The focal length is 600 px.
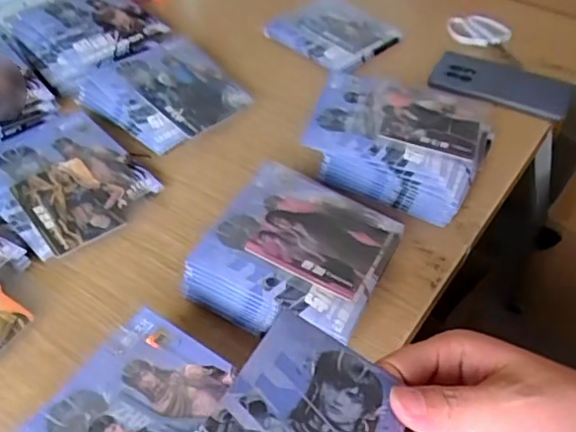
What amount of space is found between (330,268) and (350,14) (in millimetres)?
481

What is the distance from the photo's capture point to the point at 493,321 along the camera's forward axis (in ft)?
4.508

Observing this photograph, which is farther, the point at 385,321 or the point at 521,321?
the point at 521,321

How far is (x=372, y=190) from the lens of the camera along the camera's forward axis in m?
0.569

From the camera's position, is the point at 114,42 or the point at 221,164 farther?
the point at 114,42

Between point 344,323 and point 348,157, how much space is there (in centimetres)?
18.5

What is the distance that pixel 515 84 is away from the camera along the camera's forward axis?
71.5 centimetres

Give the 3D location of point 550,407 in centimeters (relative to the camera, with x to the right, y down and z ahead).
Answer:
(12.6, 9.2, 28.0)

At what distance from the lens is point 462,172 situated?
0.547 metres

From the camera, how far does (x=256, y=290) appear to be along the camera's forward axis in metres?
0.443

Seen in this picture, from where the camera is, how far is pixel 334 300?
44.0 cm

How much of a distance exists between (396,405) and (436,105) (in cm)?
39.6

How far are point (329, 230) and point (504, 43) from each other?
1.443ft

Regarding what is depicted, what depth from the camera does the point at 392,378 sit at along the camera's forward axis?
0.298 m

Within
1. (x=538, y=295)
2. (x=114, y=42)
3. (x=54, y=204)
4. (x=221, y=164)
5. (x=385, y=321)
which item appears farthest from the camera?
(x=538, y=295)

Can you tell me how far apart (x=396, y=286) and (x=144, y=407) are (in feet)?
0.776

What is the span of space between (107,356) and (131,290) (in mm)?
120

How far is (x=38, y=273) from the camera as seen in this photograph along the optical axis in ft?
1.680

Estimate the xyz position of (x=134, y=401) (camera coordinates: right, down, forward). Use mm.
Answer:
(-96, 117, 377)

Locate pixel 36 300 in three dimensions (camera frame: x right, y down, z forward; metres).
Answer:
(-0.205, 0.069, 0.495)

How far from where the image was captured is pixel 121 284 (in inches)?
20.28

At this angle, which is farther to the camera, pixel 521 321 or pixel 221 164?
pixel 521 321

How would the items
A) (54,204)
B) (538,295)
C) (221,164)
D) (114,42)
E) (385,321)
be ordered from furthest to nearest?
(538,295) → (114,42) → (221,164) → (54,204) → (385,321)
